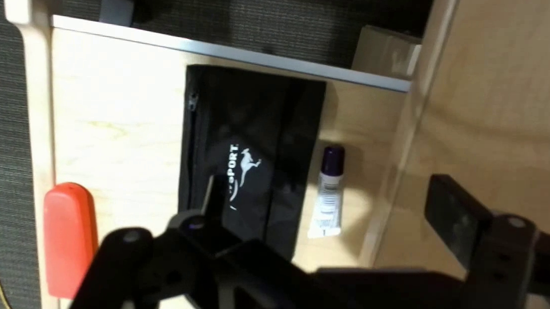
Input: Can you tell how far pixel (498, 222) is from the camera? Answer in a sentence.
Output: Seen from the camera, pixel (498, 222) lies at a depth of 0.121m.
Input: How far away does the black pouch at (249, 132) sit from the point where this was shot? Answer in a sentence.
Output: The z-distance from the camera to the black pouch at (249, 132) is 0.275m.
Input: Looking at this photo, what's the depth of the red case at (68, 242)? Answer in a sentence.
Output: The camera is separated from the red case at (68, 242) by 0.321m.
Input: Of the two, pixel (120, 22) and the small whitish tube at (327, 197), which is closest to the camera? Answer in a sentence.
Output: Of the small whitish tube at (327, 197) and pixel (120, 22), the one nearer the lens is the small whitish tube at (327, 197).
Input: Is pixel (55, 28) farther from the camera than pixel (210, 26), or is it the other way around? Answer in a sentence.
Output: Comparing how far pixel (55, 28) and pixel (210, 26) are from the camera, the farther is pixel (210, 26).
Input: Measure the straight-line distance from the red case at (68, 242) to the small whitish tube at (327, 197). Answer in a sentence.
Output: A straight line from the red case at (68, 242) to the small whitish tube at (327, 197) would be 0.231m long.
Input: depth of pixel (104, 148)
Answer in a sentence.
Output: The distance from the camera to pixel (104, 148) comes out to 0.305m.
